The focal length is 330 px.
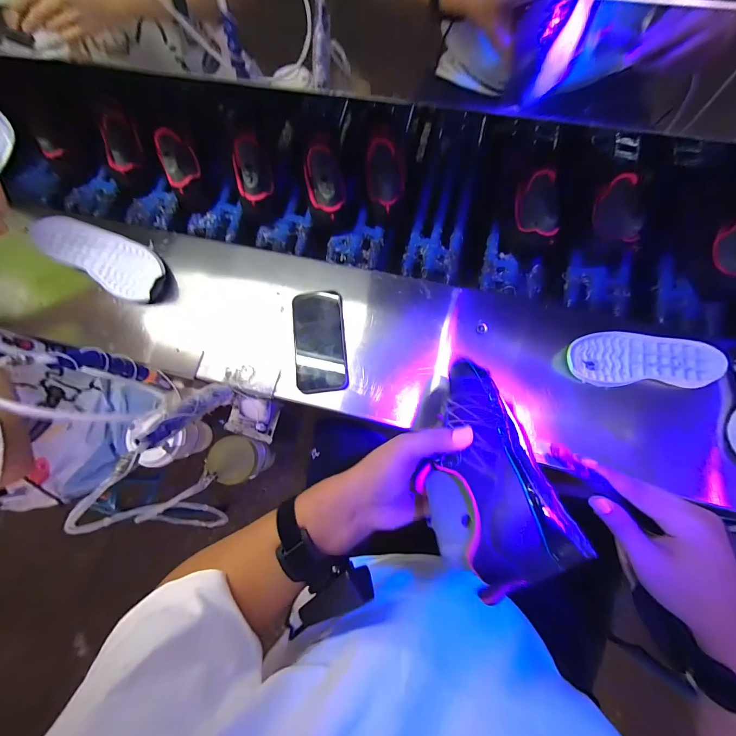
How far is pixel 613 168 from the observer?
0.637 m

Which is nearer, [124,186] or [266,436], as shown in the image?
[266,436]

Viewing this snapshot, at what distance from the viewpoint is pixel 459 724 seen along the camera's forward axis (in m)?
0.222

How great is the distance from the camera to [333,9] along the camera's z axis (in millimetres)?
640

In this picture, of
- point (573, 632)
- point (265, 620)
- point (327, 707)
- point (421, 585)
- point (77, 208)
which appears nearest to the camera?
point (327, 707)

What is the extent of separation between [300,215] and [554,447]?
0.592 metres

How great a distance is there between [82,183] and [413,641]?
1031 millimetres

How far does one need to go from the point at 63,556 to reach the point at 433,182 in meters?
1.467

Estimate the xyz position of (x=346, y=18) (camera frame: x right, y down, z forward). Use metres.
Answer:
(-0.042, -0.685, 0.648)

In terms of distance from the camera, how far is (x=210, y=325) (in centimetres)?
56.2

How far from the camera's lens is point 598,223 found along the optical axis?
528mm

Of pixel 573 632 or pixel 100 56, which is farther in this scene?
pixel 100 56

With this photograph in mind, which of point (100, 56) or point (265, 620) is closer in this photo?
point (265, 620)

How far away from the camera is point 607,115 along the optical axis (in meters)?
0.736

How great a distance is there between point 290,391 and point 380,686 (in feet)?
1.226

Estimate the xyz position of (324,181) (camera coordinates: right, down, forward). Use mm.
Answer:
(-72, -310, 551)

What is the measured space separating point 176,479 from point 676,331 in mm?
1208

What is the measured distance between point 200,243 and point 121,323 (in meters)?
0.201

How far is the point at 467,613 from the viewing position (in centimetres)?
35.0

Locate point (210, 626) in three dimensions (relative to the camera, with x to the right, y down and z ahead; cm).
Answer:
(-11.8, 19.5, 24.9)

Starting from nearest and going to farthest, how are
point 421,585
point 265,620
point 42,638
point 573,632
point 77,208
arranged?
point 265,620
point 421,585
point 573,632
point 77,208
point 42,638

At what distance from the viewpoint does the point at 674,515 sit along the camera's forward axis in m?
0.281

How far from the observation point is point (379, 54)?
26.82 inches
